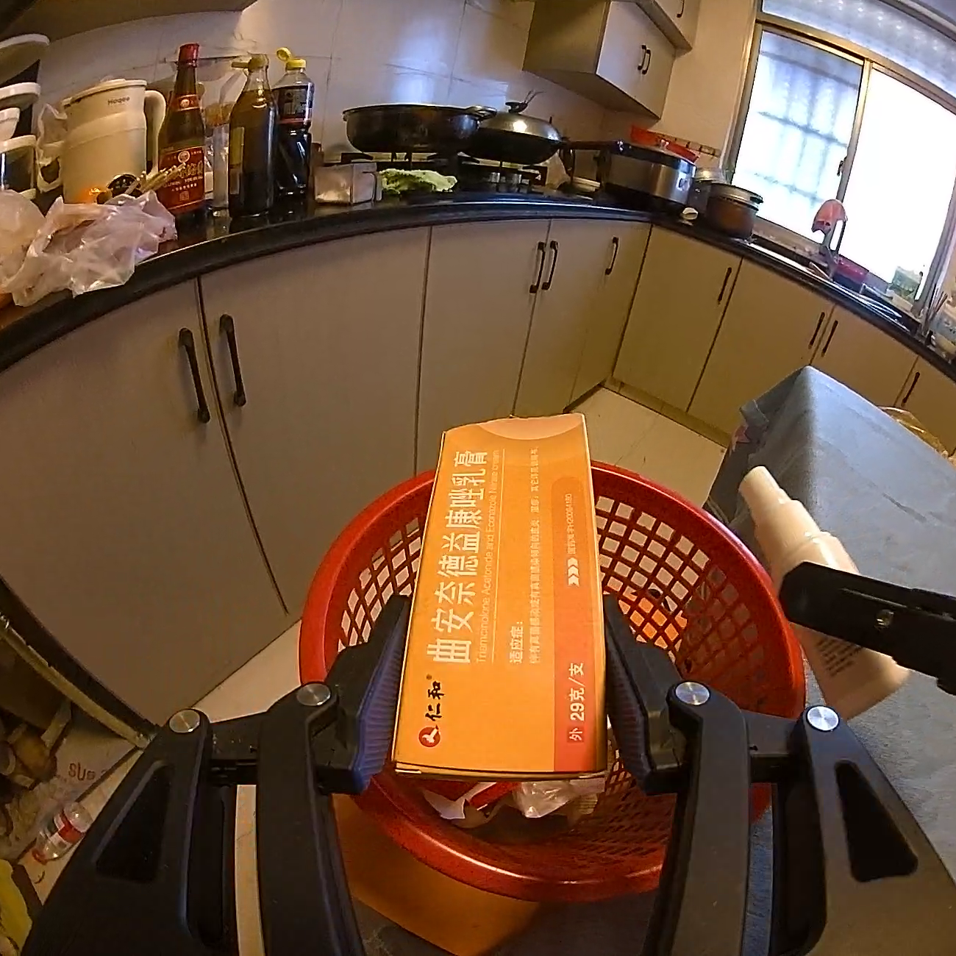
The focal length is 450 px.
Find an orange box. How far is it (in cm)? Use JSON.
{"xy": [504, 662], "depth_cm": 9.4}
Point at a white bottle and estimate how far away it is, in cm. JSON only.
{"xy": [855, 679], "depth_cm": 9.1}
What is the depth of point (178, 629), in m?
0.568
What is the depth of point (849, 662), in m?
0.095
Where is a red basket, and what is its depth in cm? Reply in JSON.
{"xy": [691, 592], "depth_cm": 22.2}
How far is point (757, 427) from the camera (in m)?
0.600
